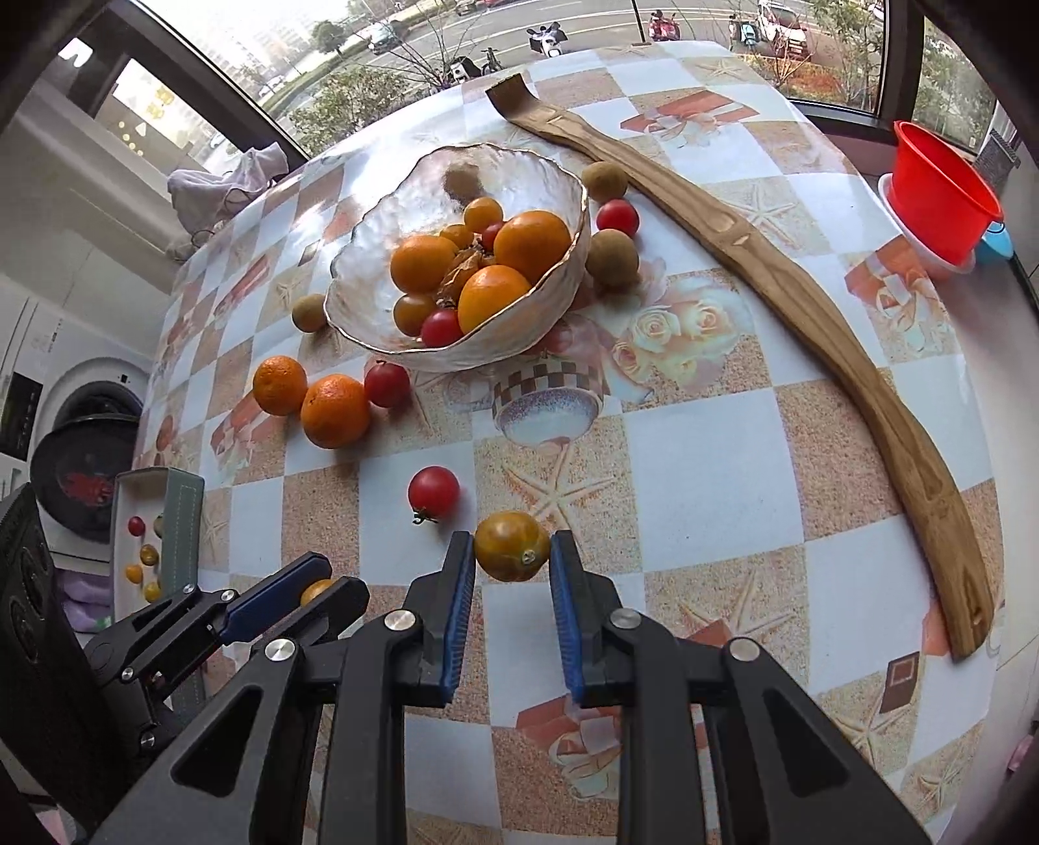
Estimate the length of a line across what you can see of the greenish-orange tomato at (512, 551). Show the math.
True span: about 2.2 cm
Endpoints: (512, 511), (512, 582)
Span in the image = 582 - 511 = 71 px
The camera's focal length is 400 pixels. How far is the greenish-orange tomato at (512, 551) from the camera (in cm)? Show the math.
Distance from the camera = focal length * true span / span in the image = 400 * 2.2 / 71 = 12.4 cm
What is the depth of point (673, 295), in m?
0.162
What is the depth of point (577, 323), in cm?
17.5
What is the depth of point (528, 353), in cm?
18.0
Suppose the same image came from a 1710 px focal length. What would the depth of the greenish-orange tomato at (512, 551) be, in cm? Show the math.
Distance from the camera = focal length * true span / span in the image = 1710 * 2.2 / 71 = 53.0 cm
